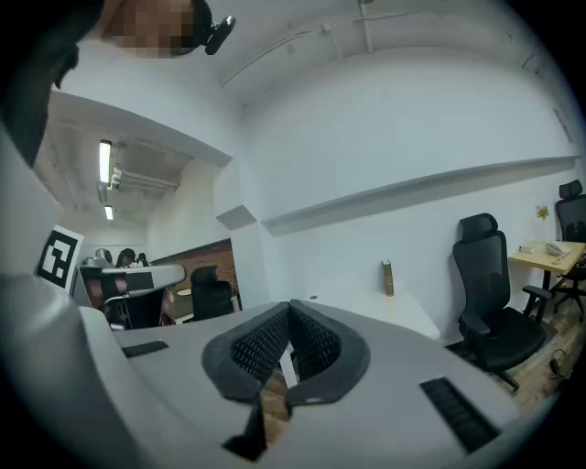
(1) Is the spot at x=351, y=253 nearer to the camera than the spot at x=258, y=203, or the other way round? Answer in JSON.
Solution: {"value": "spot at x=351, y=253"}
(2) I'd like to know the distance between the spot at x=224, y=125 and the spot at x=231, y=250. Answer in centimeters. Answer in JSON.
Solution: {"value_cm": 141.3}
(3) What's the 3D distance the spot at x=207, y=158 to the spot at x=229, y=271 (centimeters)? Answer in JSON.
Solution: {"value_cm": 130.6}
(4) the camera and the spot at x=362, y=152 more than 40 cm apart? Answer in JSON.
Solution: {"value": true}
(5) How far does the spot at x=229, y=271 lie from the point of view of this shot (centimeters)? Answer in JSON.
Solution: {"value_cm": 162.1}
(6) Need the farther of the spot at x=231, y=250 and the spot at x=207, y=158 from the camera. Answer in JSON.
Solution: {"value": "spot at x=231, y=250"}
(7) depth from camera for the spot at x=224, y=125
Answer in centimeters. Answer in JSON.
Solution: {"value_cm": 112.1}
